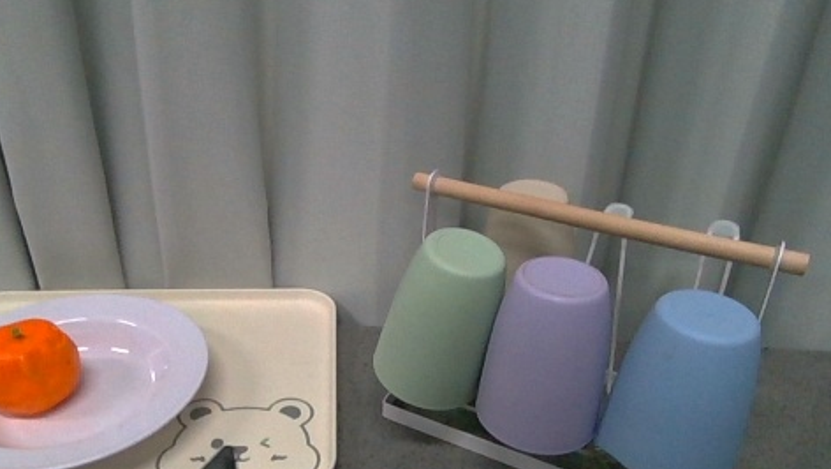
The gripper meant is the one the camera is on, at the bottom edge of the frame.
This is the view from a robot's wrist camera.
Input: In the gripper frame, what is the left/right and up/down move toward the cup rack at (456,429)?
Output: The gripper should go 3.0 in to the right and 10.4 in down.
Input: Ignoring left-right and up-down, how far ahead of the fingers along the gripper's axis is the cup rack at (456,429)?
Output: Around 12.7 in forward.
